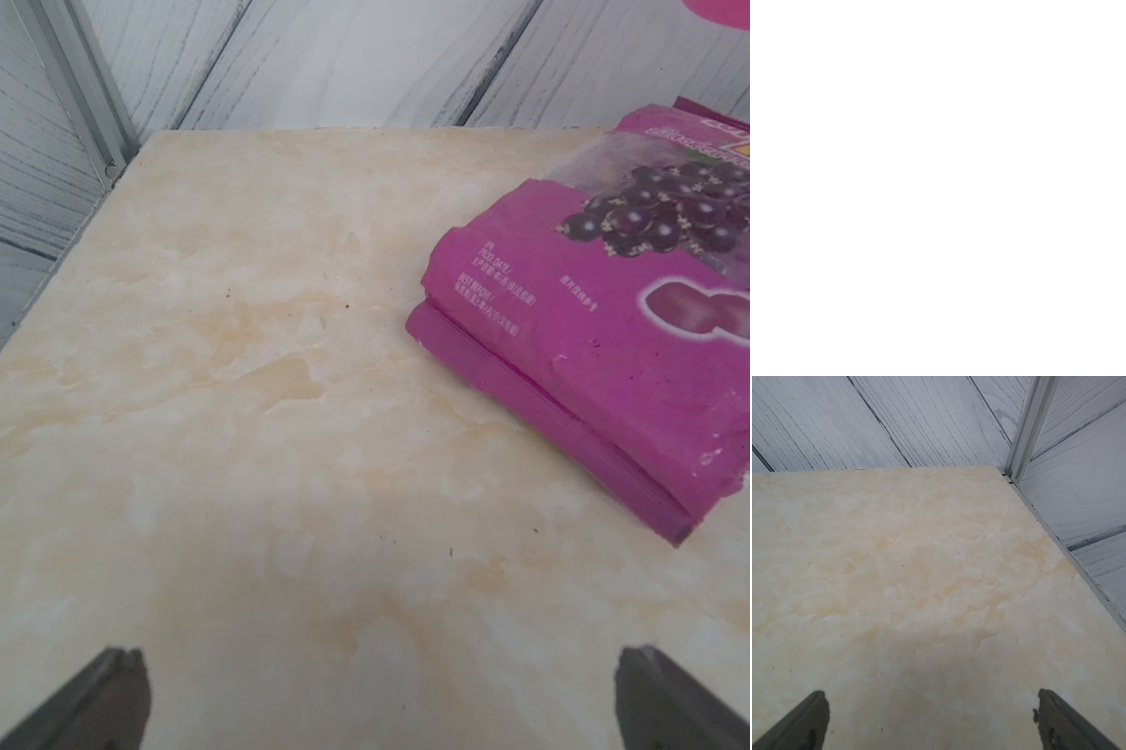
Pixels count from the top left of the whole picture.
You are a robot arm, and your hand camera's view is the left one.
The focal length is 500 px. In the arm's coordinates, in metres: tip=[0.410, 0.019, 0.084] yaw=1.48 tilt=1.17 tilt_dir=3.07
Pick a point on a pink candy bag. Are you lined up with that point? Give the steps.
Pink candy bag: pixel (675, 337)
Going straight down, the gripper lands at: (368, 708)
Offset right in the image ≈ 0.099 m
Offset up in the image ≈ 0.084 m
Image right, in the arm's axes = (cos(yaw), sin(yaw)) = (cos(1.48), sin(1.48)) = (0.091, 0.996)
Image up, in the arm's axes = (-sin(yaw), cos(yaw)) = (-0.996, 0.091)
Move = offset right · image right + offset up · image up = 0.099 · (0.091, 0.996) + 0.084 · (-0.996, 0.091) = (-0.075, 0.106) m
Target = tip + move = (0.410, 0.019) + (-0.075, 0.106) = (0.335, 0.125) m
Length of the move = √((-0.075)² + 0.106²) = 0.130 m
Lined up (within 0.02 m)? 0.130 ≥ 0.02, so no
